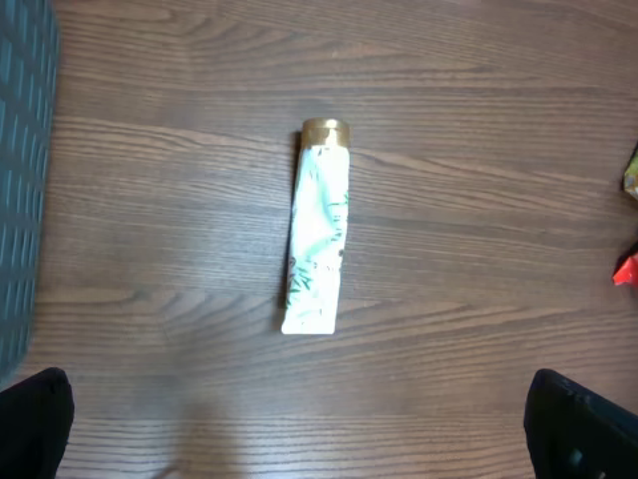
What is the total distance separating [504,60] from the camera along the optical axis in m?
0.539

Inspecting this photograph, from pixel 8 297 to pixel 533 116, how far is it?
578 millimetres

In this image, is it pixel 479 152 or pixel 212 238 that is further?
pixel 479 152

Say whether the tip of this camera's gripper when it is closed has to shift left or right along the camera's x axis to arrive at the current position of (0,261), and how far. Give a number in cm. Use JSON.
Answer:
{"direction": "left", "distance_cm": 19.8}

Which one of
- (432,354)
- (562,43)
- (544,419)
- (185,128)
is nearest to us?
(544,419)

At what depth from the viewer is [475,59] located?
0.527m

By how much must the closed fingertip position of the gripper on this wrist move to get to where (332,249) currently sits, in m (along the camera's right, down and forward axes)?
(0.019, -0.025, 0.317)

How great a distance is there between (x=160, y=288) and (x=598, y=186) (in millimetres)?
542

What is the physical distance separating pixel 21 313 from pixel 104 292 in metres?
0.079

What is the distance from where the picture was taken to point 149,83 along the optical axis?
421 mm

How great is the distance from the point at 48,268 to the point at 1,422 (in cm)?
37.0

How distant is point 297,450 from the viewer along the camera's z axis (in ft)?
1.434

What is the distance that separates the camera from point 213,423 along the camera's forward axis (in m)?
0.416

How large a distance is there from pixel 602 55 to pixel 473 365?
1.432 ft

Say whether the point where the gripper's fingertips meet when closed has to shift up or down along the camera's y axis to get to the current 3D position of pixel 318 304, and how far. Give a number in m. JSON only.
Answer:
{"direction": "down", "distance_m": 0.028}

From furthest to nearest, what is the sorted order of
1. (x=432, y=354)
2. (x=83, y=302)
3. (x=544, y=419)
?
(x=432, y=354)
(x=83, y=302)
(x=544, y=419)

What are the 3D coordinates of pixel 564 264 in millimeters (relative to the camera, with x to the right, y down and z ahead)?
(297, 30, 541)

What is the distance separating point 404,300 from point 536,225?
0.194 metres

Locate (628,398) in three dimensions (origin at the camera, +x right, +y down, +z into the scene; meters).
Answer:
(0.381, 0.197, 0.553)

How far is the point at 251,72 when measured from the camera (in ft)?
1.477

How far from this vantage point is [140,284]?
0.406 m

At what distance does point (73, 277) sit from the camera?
0.390 metres

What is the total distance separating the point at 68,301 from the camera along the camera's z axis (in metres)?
0.387

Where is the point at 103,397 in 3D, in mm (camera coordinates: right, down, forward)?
(-203, 148, 390)

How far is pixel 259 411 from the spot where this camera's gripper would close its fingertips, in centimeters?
36.6

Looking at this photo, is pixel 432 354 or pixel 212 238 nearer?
pixel 212 238

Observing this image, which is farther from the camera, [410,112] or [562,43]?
[562,43]
